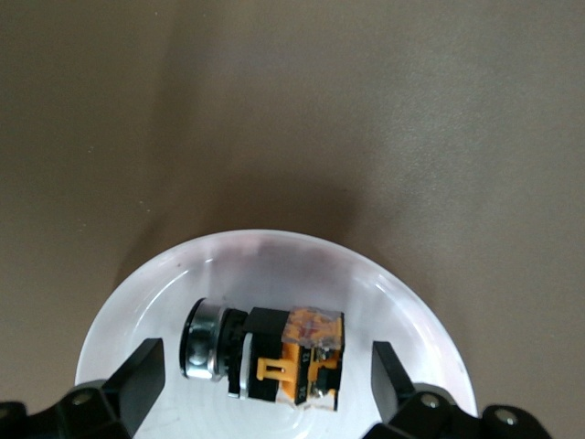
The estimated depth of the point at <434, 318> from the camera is 151 mm.
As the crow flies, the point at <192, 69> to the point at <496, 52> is 131 mm.
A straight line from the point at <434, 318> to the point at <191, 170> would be 128 mm long.
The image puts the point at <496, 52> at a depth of 145 mm.
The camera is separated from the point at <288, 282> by 159 mm.
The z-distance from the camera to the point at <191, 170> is 166 mm.
